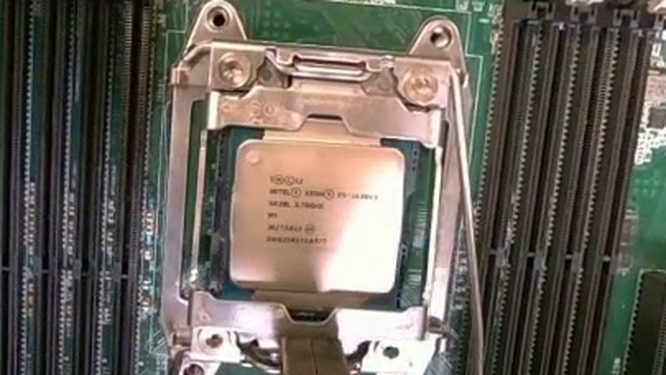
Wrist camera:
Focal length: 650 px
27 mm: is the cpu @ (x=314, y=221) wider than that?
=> yes
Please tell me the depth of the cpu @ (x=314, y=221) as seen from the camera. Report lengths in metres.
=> around 0.161 m
